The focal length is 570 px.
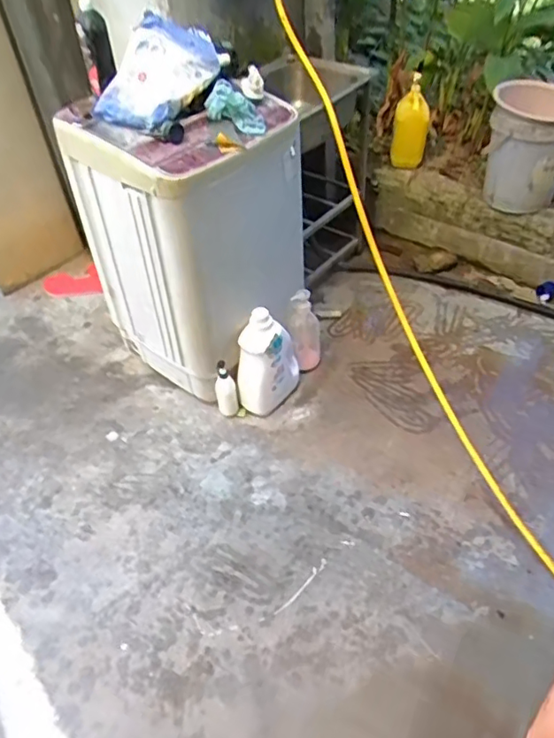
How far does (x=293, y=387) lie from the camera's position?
189.4 centimetres

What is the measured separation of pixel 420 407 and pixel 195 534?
2.664 ft

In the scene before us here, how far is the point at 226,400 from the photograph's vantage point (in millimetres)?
1859

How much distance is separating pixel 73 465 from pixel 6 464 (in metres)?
0.209

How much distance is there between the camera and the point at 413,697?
1.268m

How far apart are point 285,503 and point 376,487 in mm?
268

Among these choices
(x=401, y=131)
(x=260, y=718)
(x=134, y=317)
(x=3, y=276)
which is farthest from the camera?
(x=401, y=131)

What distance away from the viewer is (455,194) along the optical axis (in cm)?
240.6

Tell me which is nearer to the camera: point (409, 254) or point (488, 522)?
point (488, 522)

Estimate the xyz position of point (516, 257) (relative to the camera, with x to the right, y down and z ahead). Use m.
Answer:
(0.905, -0.423, 2.172)

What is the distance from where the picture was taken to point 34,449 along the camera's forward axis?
1807 millimetres

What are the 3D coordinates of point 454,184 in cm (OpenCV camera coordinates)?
(73.8, -76.8, 238.9)

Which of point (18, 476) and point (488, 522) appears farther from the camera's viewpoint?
point (18, 476)

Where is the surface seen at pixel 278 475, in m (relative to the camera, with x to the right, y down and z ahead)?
(0.004, 0.318, 1.714)

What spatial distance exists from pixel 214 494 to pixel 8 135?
4.744 feet

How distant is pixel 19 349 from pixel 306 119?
1337mm

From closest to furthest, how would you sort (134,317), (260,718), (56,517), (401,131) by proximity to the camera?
(260,718)
(56,517)
(134,317)
(401,131)

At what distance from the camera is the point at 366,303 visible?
2.328 m

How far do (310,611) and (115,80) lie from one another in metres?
1.452

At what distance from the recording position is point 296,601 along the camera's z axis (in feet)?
4.758

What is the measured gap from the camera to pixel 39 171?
85.08 inches

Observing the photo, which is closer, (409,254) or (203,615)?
(203,615)
